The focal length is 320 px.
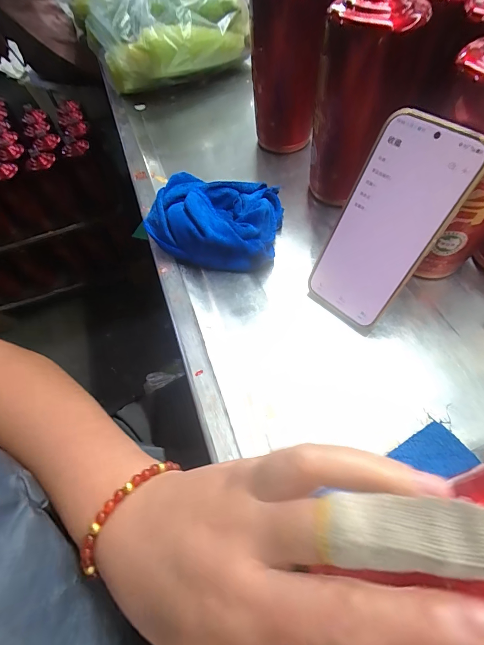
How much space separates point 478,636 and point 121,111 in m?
0.687

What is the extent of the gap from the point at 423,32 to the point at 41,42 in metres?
1.204

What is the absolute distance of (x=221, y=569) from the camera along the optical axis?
0.122 meters

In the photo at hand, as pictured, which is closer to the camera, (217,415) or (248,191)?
(217,415)

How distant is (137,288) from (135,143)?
0.749 meters

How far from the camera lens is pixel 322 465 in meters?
0.127

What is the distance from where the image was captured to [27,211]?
37.10 inches

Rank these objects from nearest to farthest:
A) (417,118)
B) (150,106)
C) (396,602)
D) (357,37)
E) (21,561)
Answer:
1. (396,602)
2. (21,561)
3. (417,118)
4. (357,37)
5. (150,106)

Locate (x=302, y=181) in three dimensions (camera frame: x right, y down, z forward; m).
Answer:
(0.076, -0.177, 0.405)

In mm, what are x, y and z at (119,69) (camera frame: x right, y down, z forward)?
(-198, -410, 529)

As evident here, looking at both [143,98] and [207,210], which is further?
[143,98]

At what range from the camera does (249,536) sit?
0.416ft

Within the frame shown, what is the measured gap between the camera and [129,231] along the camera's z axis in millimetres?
1037

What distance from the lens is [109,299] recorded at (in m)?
1.178

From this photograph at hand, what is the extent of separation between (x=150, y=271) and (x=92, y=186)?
1.054 feet

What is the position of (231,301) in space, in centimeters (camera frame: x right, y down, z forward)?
(-1.0, -2.1, 32.7)

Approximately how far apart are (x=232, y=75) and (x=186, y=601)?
0.694 meters

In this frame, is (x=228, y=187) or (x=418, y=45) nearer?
(x=418, y=45)

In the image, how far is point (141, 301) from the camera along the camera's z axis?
3.881ft

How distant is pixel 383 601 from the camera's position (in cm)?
10.1

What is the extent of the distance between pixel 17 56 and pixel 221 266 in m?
1.474

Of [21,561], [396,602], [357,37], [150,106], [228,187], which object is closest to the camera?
[396,602]

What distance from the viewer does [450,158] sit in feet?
0.678
